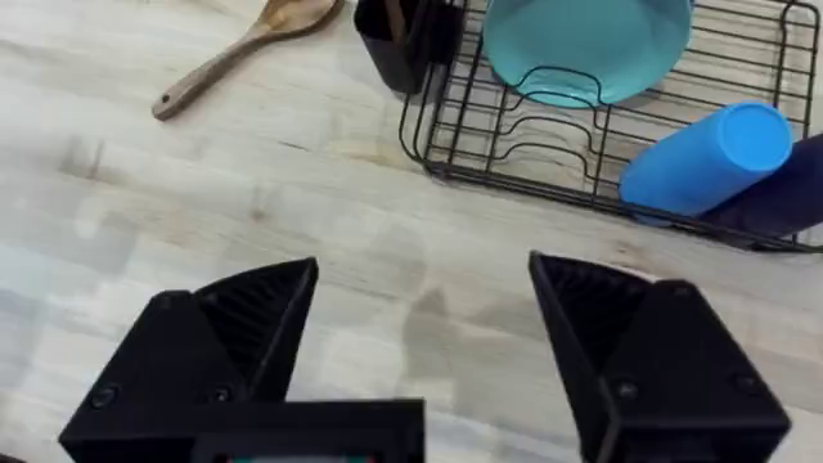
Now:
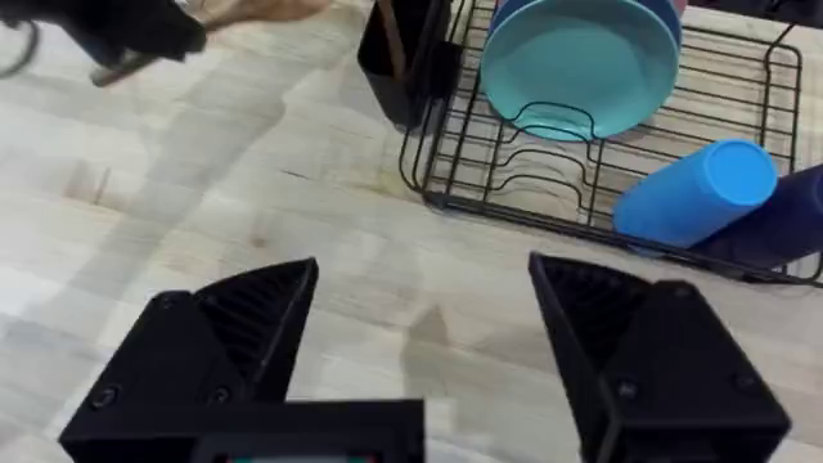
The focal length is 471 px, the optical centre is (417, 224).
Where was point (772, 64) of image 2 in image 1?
[788, 24]
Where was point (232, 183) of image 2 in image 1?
[228, 155]
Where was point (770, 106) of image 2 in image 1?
[785, 68]
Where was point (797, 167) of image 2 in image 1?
[811, 132]
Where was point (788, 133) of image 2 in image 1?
[803, 96]
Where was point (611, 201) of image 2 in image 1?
[618, 169]
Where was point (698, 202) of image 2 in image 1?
[709, 169]
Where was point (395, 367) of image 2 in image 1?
[398, 339]
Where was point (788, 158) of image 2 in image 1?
[802, 123]
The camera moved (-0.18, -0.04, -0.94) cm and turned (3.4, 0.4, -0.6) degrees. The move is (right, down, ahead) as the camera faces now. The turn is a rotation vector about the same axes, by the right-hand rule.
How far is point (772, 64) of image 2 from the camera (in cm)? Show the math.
In image 1: (788, 24)
Lens distortion: small
With the camera's turn undone = (788, 24) rotated by (-3.4, -0.4, 0.6) degrees = (776, 61)
Disparity in x = 776 - 772 = 4 px, too small to triangulate
Depth by eye ≈ 54.0 cm
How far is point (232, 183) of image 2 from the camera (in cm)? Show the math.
In image 1: (228, 155)
Lens distortion: small
With the camera's turn undone = (228, 155) rotated by (-3.4, -0.4, 0.6) degrees = (226, 181)
Disparity in x = 226 - 232 = -6 px, too small to triangulate
Depth by eye ≈ 53.3 cm
